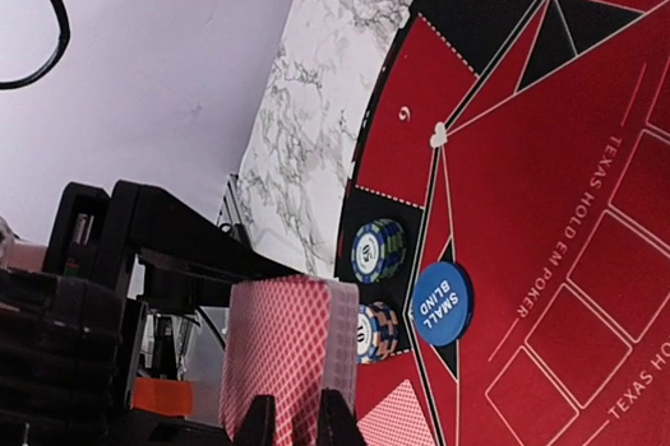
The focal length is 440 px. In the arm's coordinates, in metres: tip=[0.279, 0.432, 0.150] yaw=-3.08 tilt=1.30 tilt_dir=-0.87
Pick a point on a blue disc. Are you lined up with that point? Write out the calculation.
Blue disc: at (443, 293)
Spot straight below the gripper: (296, 411)
Gap right in the picture ≈ -0.083 m (as if seen from straight overhead; perspective puts the point's pixel right of the landing spot)
Gap up in the picture ≈ 0.051 m
Picture right, in the arm's axes = (cos(yaw), sin(yaw)) = (cos(-3.08), sin(-3.08)) = (-0.998, -0.062)
Picture up, in the arm's axes = (-sin(yaw), cos(yaw)) = (0.062, -0.998)
Move = gap right × picture right + gap up × picture up = -0.083 × (-0.998, -0.062) + 0.051 × (0.062, -0.998) = (0.086, -0.046) m
New position = tip + move = (0.279, 0.432) + (0.086, -0.046) = (0.365, 0.386) m
Distance to move = √(0.086² + (-0.046)²) = 0.098 m
Lined up (within 0.02 m)? 0.098 ≥ 0.02, so no
